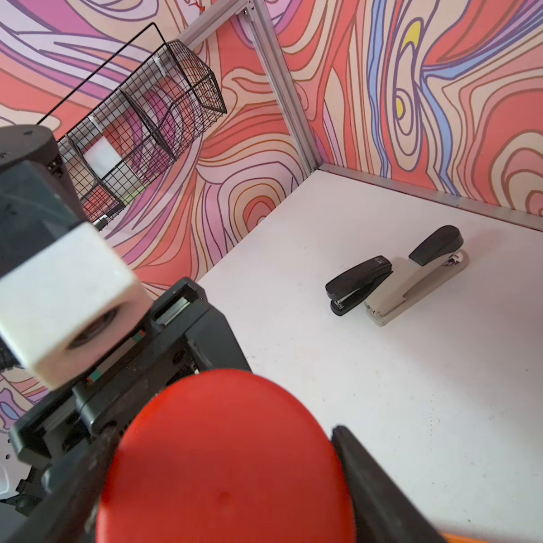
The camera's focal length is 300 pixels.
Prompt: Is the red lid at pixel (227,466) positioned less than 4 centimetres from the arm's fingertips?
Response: yes

